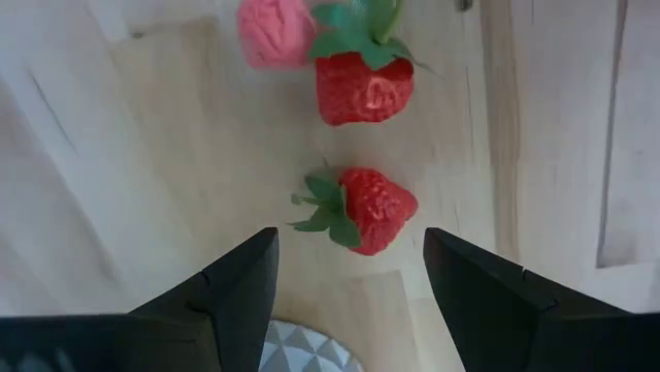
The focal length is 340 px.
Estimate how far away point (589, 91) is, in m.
0.122
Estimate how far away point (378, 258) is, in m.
0.158
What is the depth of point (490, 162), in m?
0.136
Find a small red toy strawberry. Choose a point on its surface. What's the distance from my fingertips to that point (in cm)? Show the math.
Where the fingertips would meet: at (361, 242), depth ≈ 10.9 cm
Small red toy strawberry: at (365, 208), depth ≈ 12.1 cm
Ahead = object depth - fingertip depth = 12.1 - 10.9 = 1.2 cm
Right of the fingertips ≈ 0.2 cm
Down from the fingertips ≈ -1.0 cm
Distance = √(ahead² + right² + down²) = √(1.2² + 0.2² + (-1.0)²) = 1.6 cm
